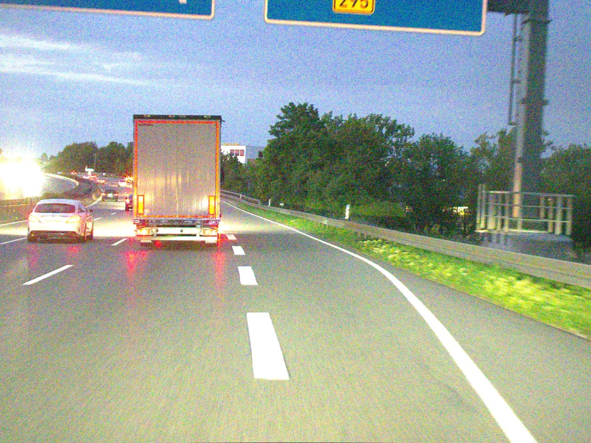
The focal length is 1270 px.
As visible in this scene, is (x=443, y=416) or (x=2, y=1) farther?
(x=2, y=1)

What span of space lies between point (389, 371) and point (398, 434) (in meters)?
3.04

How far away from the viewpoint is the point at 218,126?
117ft

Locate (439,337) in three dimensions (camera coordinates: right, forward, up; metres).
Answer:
(1.60, 14.11, -1.29)

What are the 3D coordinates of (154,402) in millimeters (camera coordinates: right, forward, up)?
(-1068, 9586, -1361)

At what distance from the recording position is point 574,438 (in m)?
8.32

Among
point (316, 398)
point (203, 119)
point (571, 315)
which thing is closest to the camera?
point (316, 398)

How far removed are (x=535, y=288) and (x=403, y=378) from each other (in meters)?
7.30

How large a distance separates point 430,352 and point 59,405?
475 centimetres

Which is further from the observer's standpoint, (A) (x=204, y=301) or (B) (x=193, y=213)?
(B) (x=193, y=213)

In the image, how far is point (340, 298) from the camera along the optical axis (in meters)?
19.5

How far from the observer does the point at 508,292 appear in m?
18.9

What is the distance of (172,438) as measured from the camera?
8.08 meters

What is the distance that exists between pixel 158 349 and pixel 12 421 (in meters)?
4.29

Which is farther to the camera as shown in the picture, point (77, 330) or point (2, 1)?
point (2, 1)

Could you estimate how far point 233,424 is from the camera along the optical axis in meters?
8.53

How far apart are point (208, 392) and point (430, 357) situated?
3150 mm

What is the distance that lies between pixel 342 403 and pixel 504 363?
9.41 feet

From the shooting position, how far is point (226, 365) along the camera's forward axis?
37.9 ft

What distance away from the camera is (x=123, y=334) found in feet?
46.1

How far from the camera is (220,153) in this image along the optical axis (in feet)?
117

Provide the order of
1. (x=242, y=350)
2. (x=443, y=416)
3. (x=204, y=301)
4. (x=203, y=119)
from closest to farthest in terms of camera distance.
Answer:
(x=443, y=416) → (x=242, y=350) → (x=204, y=301) → (x=203, y=119)

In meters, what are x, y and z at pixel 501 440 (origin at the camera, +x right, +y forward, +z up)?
(1.31, 8.06, -1.38)
